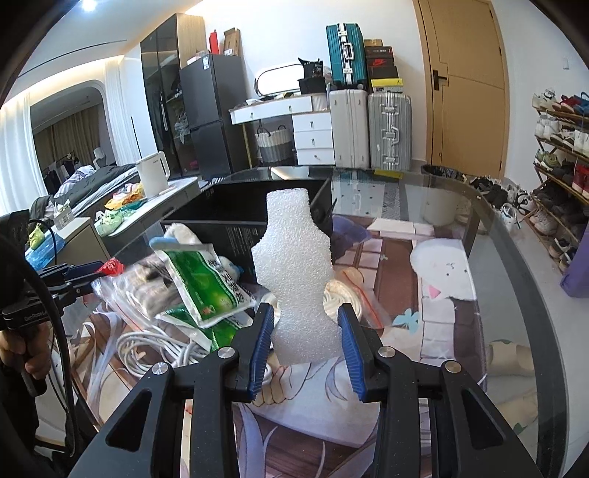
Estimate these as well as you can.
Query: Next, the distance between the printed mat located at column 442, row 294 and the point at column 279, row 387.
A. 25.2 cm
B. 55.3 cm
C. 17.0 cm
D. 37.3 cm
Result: C
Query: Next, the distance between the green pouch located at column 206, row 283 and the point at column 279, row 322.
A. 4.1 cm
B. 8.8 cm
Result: B
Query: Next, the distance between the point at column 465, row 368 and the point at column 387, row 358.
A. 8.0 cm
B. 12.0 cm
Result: B
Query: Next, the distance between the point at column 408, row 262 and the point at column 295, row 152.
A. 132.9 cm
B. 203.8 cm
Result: B
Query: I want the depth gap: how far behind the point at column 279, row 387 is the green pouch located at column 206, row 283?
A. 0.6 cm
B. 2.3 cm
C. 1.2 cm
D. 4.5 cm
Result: B
